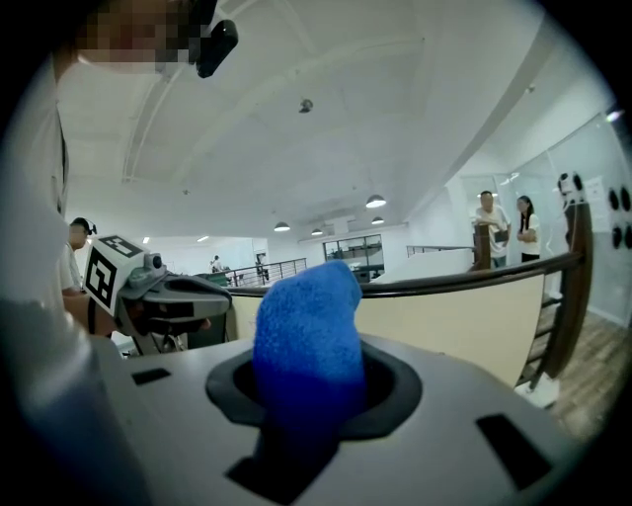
1. I need to know which of pixel (257, 253) and pixel (254, 223) is farther from the camera.
pixel (257, 253)
2. Not the pixel distance, the real one: how far is pixel (375, 330) from pixel (257, 253) in metres? Number only.
6.80
3. Am I right that pixel (260, 258) is closer to the camera than pixel (347, 162), or not? Answer yes or no.
no
4. For this image, determine the depth of pixel (375, 330). Use metres. Number only.
0.53
5. What's the camera depth reading for pixel (267, 237) in metres? Number only.
6.32
6. Estimate the distance between the camera and pixel (326, 241). Use metres. Number only.
7.43
